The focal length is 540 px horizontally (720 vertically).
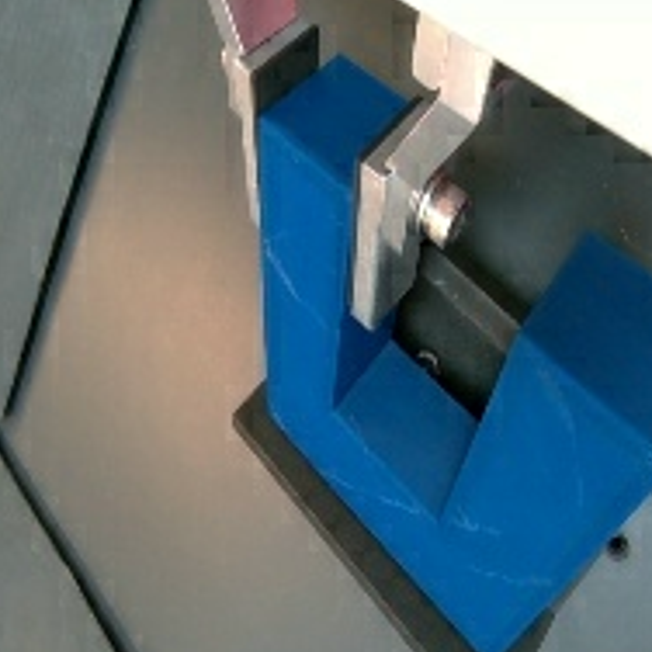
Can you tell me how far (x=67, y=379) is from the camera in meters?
0.300

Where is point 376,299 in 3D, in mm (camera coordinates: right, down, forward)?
(12, -5, 130)

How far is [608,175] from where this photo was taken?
0.181 meters

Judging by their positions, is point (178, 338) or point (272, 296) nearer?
point (272, 296)

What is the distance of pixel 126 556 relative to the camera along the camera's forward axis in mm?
285

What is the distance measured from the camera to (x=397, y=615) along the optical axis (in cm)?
17.8

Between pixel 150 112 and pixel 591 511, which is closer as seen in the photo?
pixel 591 511

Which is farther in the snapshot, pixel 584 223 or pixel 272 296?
pixel 584 223

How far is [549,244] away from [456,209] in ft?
0.306

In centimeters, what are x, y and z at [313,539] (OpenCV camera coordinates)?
(-0.5, 7.0, 23.4)

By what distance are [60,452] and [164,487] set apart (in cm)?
8.0

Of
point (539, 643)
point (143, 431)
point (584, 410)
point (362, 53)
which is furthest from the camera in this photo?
point (143, 431)

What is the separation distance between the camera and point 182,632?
26.9 centimetres

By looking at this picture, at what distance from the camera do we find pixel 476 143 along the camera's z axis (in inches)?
7.85

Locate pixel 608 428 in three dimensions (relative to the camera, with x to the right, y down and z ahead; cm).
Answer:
(5.0, 1.4, 9.7)

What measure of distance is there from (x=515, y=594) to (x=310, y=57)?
117 millimetres

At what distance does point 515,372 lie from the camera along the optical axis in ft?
0.359

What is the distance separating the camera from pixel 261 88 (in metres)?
0.130

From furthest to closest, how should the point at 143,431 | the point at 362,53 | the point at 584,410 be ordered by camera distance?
the point at 143,431 → the point at 362,53 → the point at 584,410

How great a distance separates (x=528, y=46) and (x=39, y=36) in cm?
26.0

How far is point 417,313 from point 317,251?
75 mm

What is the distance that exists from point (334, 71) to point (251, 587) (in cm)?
18.2

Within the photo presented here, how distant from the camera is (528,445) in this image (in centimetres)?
11.3
